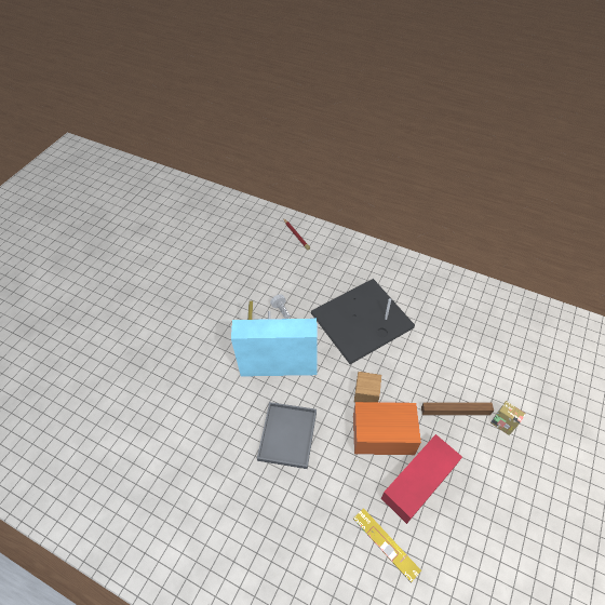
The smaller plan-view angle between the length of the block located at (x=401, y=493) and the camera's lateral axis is 44°.
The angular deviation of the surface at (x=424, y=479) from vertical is 90°.
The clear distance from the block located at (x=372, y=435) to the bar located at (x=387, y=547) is 8.1 centimetres.
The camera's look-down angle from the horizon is 54°.
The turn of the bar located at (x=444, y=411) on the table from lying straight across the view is 0°.
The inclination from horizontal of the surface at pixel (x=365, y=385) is 0°.
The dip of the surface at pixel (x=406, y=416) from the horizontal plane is 0°.
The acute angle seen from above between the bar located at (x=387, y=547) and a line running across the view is 48°.
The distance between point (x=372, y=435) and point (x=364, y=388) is 8.7 centimetres.
